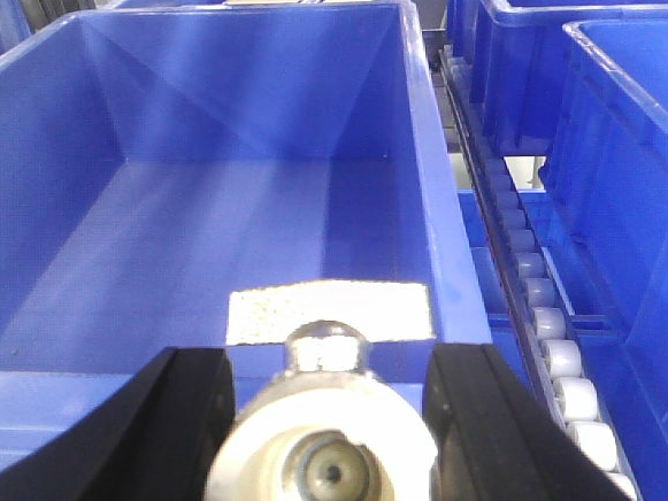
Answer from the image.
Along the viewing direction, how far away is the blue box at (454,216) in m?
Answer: It's 0.254 m away.
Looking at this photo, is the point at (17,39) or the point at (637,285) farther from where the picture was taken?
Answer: The point at (17,39), I'd say.
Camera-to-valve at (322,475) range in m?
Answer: 0.100 m.
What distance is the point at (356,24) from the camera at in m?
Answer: It's about 0.566 m away.
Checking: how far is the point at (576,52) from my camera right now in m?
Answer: Estimated at 0.479 m.
